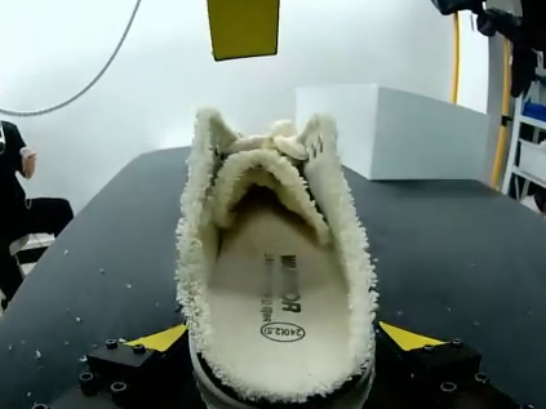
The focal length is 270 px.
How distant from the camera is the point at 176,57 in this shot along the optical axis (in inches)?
46.20

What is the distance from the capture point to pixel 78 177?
1320mm

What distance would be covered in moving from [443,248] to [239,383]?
213 mm

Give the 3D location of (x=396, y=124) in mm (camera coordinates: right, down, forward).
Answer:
(179, -122, 361)

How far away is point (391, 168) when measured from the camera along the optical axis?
0.388 meters

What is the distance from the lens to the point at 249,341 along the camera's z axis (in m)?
0.093

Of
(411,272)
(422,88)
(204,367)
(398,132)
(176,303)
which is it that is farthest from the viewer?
(422,88)

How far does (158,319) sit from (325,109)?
1.582ft

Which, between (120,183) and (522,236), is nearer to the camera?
(522,236)

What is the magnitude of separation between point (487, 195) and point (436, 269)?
306 millimetres

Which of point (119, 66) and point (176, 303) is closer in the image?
point (176, 303)

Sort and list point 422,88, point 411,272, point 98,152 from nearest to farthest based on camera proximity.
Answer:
point 411,272 → point 98,152 → point 422,88

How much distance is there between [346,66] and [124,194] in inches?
56.10

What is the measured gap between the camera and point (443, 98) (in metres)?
1.453

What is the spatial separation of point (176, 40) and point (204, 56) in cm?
17.7

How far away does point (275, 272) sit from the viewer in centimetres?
13.5

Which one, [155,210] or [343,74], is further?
[343,74]

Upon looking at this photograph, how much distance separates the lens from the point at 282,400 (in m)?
0.066

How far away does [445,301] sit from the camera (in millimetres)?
144

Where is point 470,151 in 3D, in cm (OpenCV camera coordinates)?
(36.9, -11.1, 41.1)

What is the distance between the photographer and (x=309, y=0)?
47.10 inches

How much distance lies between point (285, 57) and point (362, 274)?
1.475 m

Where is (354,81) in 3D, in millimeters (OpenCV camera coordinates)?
(454, -717, 1414)
